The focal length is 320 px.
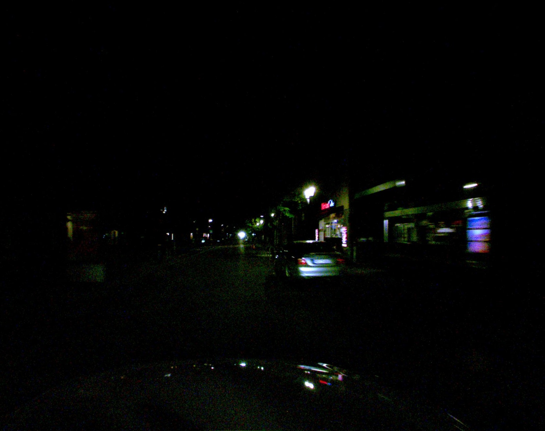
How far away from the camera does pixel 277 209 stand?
2353 centimetres

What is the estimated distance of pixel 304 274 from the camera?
10191 mm

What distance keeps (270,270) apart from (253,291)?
5.98 metres

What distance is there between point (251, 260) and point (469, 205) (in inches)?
493

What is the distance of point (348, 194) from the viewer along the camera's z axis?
69.2ft

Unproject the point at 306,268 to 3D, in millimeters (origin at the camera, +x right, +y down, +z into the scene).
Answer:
(987, 1620, 10092)

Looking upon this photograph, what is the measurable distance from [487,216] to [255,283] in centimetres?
682

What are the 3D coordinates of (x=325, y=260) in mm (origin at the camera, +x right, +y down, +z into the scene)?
(1555, 1376, 10196)

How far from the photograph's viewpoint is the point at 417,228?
548 inches

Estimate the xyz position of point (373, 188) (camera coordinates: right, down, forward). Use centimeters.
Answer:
(488, -129, 1720)

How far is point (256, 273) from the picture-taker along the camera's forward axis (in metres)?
13.4

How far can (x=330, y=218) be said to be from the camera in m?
25.1

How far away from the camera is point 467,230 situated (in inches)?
429

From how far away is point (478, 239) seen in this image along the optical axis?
10676 mm

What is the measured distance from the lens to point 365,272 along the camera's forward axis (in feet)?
44.6

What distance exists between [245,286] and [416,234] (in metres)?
7.77
